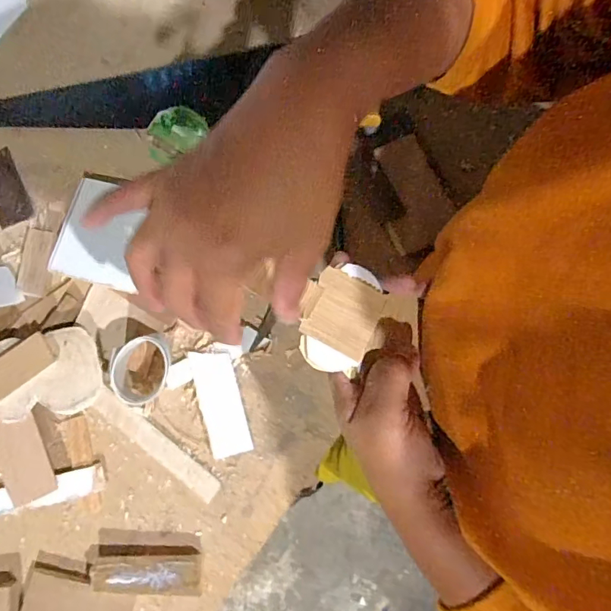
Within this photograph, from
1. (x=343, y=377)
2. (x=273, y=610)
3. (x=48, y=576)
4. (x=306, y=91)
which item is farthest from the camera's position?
(x=273, y=610)

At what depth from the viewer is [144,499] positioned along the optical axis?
1.339ft

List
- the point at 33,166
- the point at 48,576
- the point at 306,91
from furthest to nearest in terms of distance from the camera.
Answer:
1. the point at 33,166
2. the point at 48,576
3. the point at 306,91

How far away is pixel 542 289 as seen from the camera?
26.4 cm

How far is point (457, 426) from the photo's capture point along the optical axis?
11.73 inches

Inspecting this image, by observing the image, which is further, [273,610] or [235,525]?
[273,610]

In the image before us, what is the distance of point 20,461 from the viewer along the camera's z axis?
389 mm

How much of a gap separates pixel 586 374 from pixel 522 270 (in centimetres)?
5.8

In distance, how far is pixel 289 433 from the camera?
42.9cm

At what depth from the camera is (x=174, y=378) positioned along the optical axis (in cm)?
41.5

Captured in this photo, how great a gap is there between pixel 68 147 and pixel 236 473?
360 millimetres

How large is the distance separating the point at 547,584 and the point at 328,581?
3.612 ft

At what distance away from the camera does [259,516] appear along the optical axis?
42.1 centimetres

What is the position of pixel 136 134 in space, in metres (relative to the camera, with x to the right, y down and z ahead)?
(-0.173, -0.176, 0.446)

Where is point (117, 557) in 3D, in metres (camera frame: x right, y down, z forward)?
(-0.160, 0.211, 0.388)

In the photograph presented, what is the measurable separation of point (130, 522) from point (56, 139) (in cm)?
37.8

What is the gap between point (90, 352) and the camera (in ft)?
1.321

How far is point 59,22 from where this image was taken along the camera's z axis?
1.508 feet

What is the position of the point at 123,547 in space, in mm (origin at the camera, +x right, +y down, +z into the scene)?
(-160, 210, 403)

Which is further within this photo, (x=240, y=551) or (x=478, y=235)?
(x=240, y=551)

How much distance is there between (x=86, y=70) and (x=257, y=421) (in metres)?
0.411

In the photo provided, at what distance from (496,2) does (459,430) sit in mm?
235
